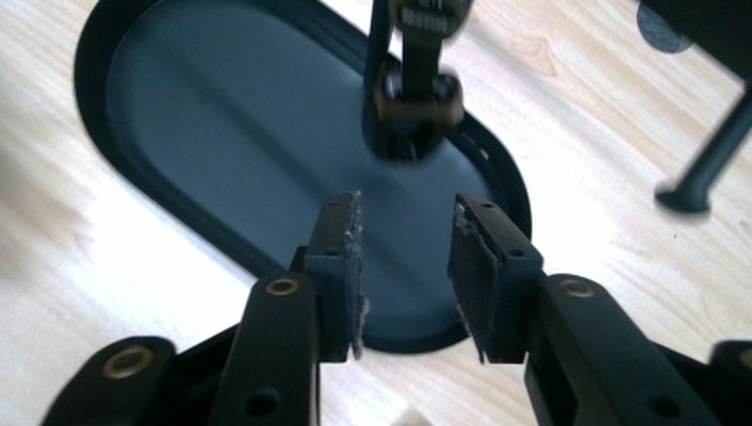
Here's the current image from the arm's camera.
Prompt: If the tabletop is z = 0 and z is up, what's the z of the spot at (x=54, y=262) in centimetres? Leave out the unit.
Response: 0.0

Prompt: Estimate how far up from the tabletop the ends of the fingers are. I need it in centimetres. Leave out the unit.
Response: 14.4

